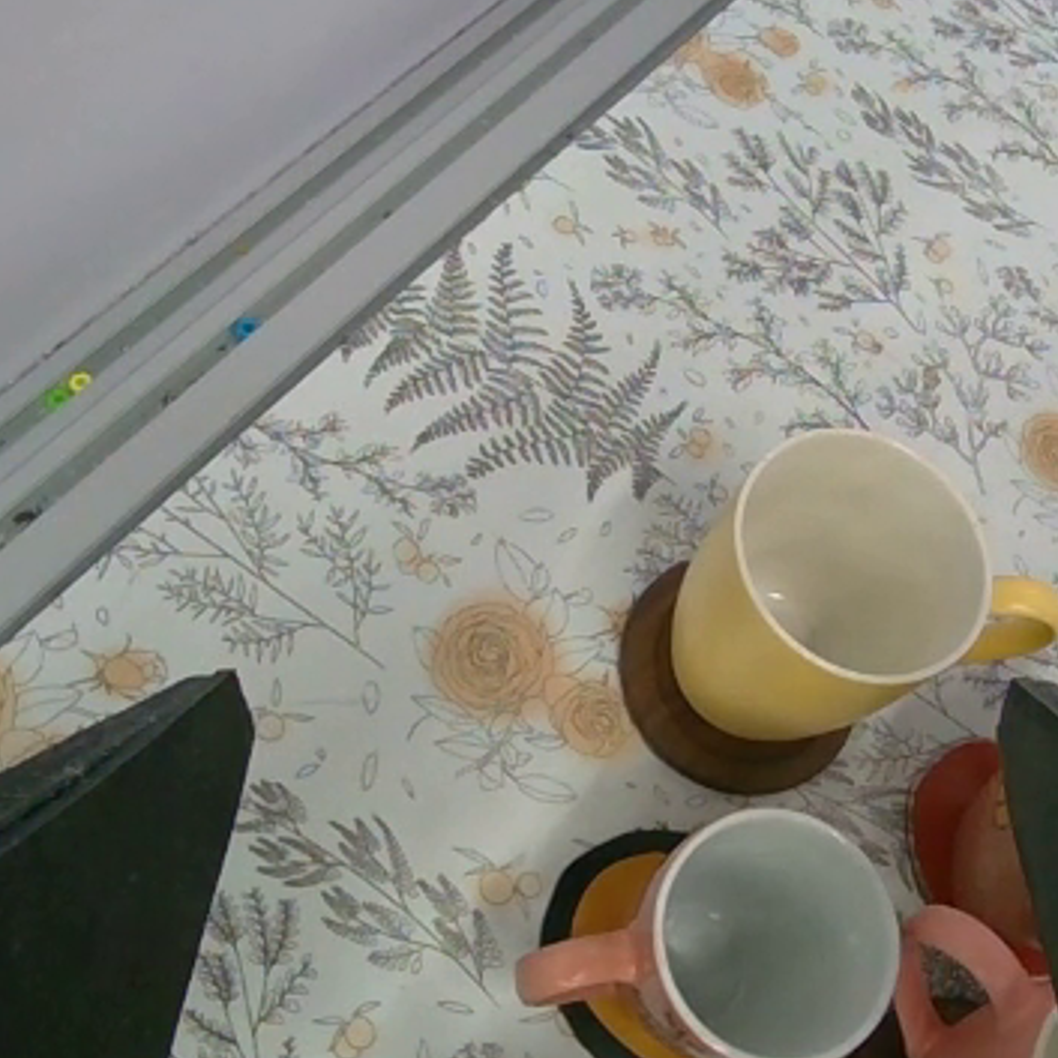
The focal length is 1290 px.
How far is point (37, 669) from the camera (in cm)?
40.3
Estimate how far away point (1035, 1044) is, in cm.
32.6
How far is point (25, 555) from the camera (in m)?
0.43
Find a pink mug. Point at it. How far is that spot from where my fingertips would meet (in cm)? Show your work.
Where the fingertips would meet: pixel (619, 710), depth ≈ 14.9 cm
Pink mug: pixel (750, 954), depth ≈ 40.9 cm
Ahead = object depth − fingertip depth = 40.9 − 14.9 = 26.0 cm
Right of the fingertips ≈ 3.8 cm
Down from the fingertips ≈ 11.1 cm
Total distance = √(ahead² + right² + down²) = √(26.0² + 3.8² + 11.1²) = 28.5 cm
